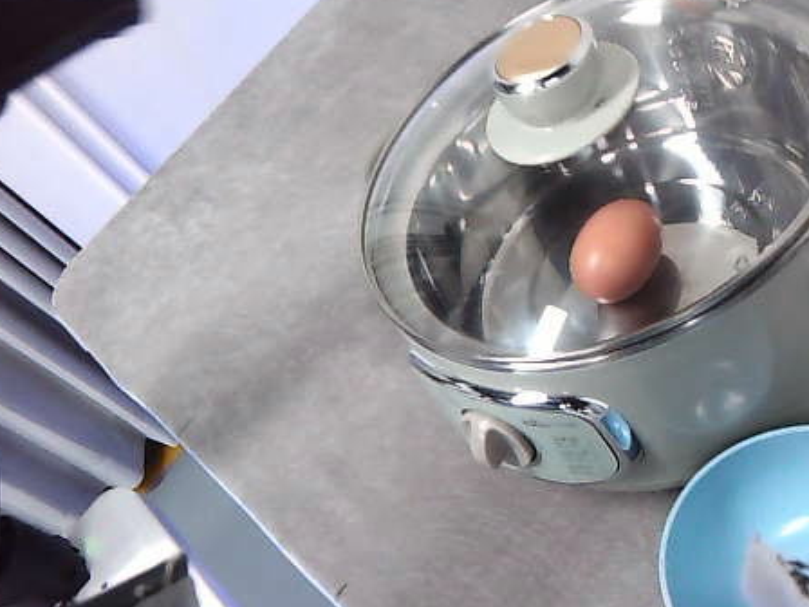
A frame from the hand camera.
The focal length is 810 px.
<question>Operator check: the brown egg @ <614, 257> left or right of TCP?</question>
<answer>Right</answer>
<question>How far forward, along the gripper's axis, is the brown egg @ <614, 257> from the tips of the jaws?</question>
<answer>Approximately 29.0 cm</answer>
